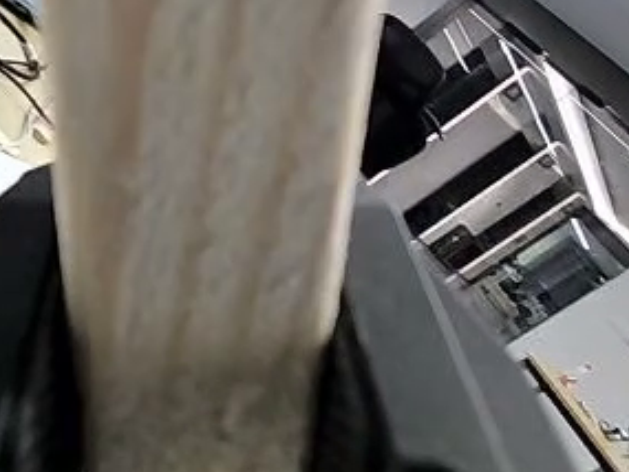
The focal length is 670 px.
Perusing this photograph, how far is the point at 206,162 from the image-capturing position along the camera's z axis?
0.054m

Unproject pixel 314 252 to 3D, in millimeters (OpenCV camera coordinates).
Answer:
(0, 1, 59)

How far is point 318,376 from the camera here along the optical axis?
0.065 m

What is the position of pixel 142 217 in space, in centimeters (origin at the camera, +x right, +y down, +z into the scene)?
(-1.5, -0.2, 5.5)

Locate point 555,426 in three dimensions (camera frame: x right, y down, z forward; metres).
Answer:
(0.019, 0.015, 0.062)

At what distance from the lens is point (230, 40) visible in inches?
1.99

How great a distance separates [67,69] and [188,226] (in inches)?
0.65

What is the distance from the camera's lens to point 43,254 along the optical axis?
64mm

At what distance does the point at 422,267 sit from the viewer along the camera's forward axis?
70 millimetres

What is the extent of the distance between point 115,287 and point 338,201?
21 mm

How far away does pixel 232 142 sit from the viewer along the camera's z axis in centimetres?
5.4

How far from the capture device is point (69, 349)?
6.3cm

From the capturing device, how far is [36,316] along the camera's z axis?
0.058 metres

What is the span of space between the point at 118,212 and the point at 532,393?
3.8cm

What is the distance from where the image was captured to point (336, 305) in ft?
0.207
